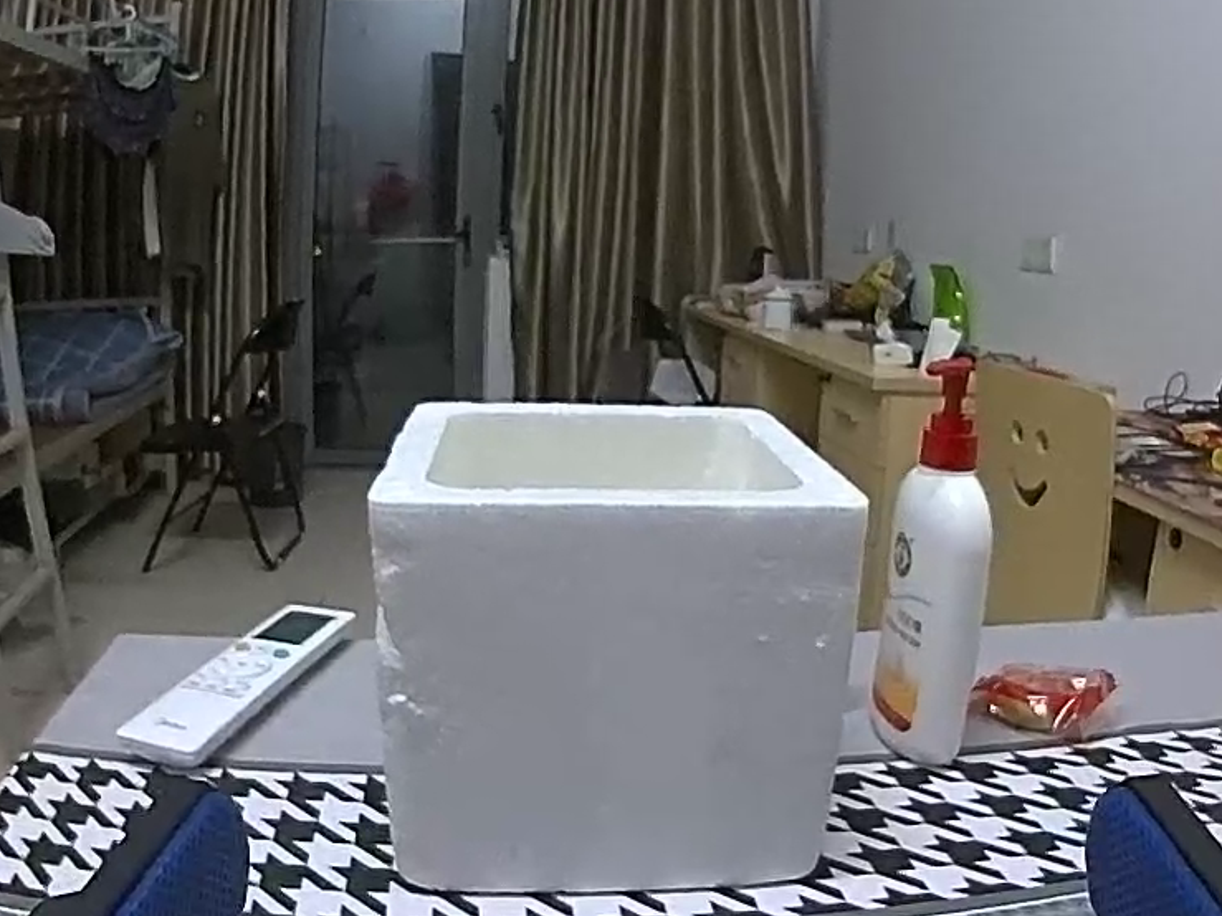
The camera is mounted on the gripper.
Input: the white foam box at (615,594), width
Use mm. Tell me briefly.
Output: The white foam box at (615,594) is roughly 166 millimetres across.
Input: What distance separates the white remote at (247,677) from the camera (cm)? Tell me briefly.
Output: The range from the camera to the white remote at (247,677) is 49.5 centimetres.
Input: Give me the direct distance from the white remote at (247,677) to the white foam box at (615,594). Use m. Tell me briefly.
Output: From the white remote at (247,677) to the white foam box at (615,594) it is 0.259 metres.
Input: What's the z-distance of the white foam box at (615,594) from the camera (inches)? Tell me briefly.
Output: Measured from the camera, the white foam box at (615,594) is 13.5 inches away.
